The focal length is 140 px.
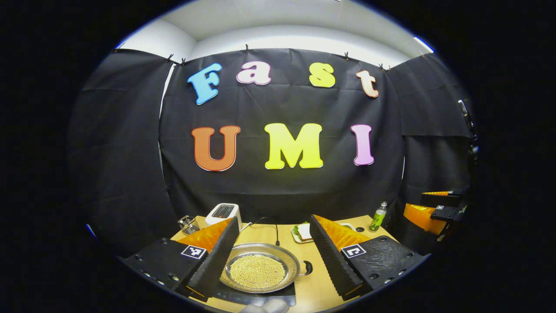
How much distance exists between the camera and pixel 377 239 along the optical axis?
0.063 metres

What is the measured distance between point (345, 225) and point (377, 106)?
0.944 m

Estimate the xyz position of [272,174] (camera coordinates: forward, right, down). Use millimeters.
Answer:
(810, -25, 107)

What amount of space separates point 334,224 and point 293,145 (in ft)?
2.362

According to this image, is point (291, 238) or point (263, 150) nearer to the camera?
point (291, 238)

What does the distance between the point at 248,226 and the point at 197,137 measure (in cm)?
68.8

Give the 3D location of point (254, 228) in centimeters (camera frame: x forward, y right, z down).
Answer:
(70.1, -12.4, 45.1)

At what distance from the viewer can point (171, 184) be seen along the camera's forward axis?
0.762m

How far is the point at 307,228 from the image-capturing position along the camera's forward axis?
627mm

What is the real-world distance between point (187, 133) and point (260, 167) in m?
0.541

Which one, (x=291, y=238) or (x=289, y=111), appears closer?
(x=291, y=238)

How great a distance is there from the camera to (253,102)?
775mm

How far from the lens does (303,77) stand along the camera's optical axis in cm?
76.0

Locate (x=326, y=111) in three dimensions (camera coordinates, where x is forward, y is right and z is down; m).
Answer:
(0.799, 0.323, -0.341)

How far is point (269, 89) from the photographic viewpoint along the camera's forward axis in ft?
2.511

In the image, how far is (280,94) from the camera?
77.4 cm

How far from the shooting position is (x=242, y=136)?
0.794m

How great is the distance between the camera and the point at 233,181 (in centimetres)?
79.9

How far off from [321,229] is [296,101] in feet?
2.727

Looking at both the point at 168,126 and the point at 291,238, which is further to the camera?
the point at 168,126

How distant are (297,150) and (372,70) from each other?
42.08 inches
